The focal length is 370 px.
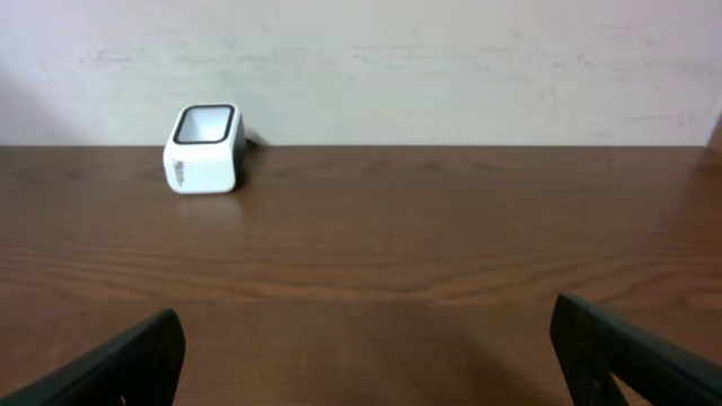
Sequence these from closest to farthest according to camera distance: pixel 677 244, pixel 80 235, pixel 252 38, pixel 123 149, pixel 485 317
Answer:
pixel 485 317, pixel 677 244, pixel 80 235, pixel 252 38, pixel 123 149

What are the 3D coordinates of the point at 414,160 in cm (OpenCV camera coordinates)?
(8.6, -6.2, 55.6)

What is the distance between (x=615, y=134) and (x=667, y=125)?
0.077 meters

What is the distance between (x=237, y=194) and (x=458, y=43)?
37.5cm

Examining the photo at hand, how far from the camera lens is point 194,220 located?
42.8 cm

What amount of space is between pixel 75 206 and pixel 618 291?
1.993ft

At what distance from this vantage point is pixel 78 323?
302 millimetres

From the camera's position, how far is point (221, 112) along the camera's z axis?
50.2 centimetres

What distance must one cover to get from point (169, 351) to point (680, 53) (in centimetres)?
71.3

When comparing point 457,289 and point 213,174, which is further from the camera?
point 213,174

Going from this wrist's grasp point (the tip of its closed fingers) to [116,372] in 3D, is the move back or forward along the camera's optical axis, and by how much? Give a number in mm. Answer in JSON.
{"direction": "back", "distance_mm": 24}

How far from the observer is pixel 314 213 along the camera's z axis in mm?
435

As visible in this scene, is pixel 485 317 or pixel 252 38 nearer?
pixel 485 317

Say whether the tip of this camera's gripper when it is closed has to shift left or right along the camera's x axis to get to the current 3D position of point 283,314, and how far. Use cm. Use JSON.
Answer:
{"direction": "left", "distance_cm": 6.2}

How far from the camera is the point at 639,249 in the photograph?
14.52 inches

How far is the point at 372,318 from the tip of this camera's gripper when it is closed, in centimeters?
21.5

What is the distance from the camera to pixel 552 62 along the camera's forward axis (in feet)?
1.746

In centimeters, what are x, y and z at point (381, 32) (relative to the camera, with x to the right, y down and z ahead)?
(3.4, -24.1, 51.8)

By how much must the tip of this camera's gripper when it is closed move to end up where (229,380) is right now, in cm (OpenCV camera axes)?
(-9.0, 9.2, 16.2)

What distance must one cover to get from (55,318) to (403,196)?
1.202 feet

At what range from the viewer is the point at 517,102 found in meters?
0.563

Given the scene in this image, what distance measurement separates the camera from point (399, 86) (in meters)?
0.556

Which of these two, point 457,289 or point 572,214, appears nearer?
point 457,289

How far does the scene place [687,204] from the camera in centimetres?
44.1

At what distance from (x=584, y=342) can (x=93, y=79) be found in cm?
70.8

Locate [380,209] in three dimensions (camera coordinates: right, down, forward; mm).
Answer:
(28, 9, 442)

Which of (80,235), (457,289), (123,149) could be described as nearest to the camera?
(457,289)
